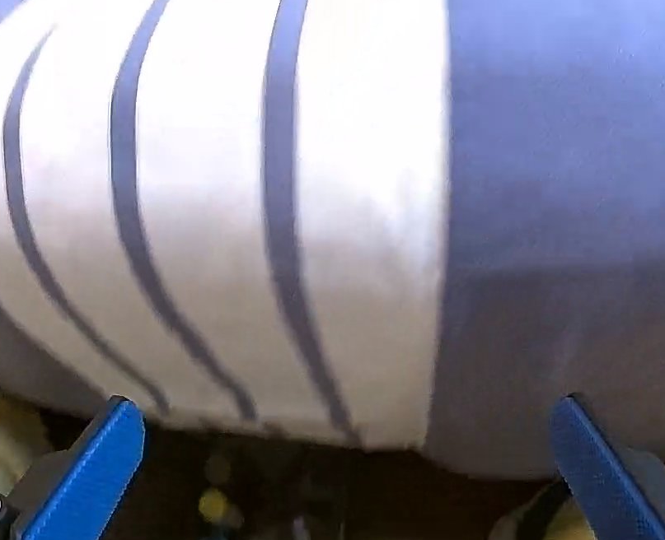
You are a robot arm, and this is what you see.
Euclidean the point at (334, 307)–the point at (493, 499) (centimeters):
45.3
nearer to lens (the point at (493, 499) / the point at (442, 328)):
point at (442, 328)
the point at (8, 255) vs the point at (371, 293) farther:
point at (8, 255)
